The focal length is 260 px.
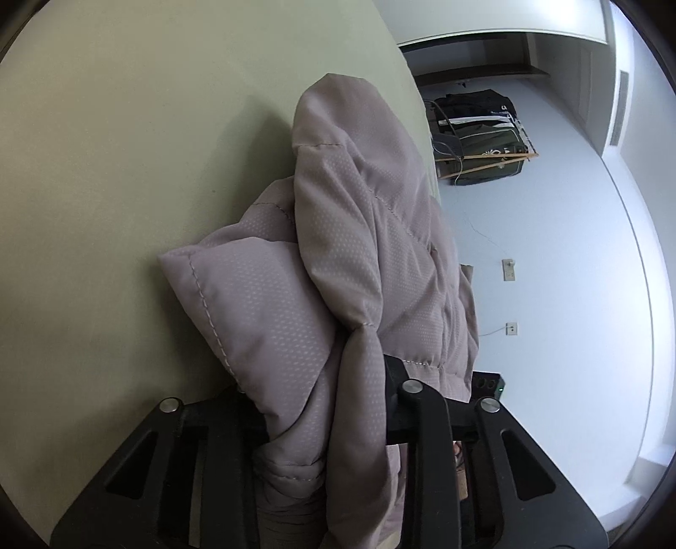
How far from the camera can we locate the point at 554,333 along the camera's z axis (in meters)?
1.335

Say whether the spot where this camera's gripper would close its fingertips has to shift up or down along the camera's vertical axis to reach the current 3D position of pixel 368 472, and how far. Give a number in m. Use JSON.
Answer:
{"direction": "down", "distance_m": 0.025}

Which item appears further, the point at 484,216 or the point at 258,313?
the point at 484,216

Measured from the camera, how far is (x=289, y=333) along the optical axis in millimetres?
74

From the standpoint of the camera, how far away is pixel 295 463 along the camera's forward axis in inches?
2.53

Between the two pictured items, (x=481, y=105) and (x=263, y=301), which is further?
(x=481, y=105)

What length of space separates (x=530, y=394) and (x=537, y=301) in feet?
2.217

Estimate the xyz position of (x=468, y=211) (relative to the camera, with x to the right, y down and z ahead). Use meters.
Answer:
(1.146, -0.533, 1.982)

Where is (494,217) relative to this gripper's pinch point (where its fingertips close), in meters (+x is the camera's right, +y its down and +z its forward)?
(1.332, -0.504, 1.714)

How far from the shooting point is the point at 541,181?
1.683 m

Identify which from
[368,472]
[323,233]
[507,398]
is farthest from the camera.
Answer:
[507,398]

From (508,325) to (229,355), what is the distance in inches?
78.46

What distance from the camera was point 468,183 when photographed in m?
2.053

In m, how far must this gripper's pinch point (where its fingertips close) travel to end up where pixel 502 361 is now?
1.894

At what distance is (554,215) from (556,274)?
1.714ft

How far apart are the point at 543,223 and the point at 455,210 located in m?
0.804

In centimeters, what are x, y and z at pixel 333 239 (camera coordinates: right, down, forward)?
(0.0, -1.1, 8.7)

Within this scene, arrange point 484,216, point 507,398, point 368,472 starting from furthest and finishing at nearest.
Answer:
point 484,216, point 507,398, point 368,472

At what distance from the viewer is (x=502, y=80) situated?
82.82 inches

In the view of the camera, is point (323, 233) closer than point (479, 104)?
Yes

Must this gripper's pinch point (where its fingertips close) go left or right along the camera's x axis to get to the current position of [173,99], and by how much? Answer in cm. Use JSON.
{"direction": "left", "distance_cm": 6.6}

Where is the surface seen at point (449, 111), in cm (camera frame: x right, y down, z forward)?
(102.0, -144.0, 183.1)

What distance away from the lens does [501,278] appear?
1.679 m

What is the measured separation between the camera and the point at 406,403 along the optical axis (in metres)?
0.075

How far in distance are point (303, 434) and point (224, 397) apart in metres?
0.030

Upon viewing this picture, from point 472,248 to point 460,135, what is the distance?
0.977 meters

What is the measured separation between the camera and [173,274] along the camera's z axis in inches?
2.62
